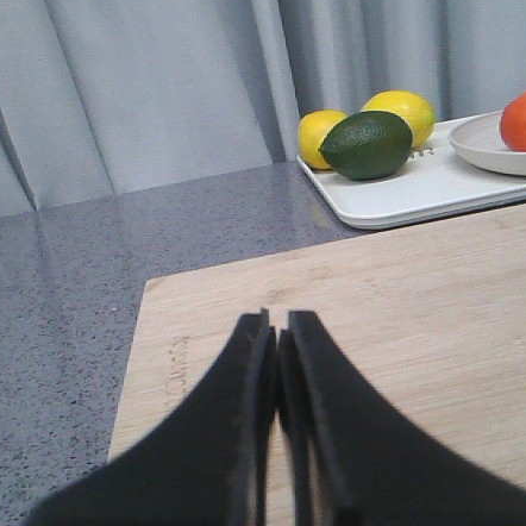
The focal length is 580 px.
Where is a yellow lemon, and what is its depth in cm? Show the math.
Pixel: (317, 124)
Edges: (309, 164), (326, 110)
Size in pixels = sqrt((326 - 309)^2 + (164 - 110)^2) = 57 px
Actual size ≈ 5.9 cm
Depth = focal length * actual size / size in pixels = 580 * 5.9 / 57 = 60.0 cm
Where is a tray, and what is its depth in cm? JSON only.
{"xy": [436, 186], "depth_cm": 50.9}
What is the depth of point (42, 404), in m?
0.298
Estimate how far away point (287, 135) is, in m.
0.700
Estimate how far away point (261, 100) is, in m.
0.696
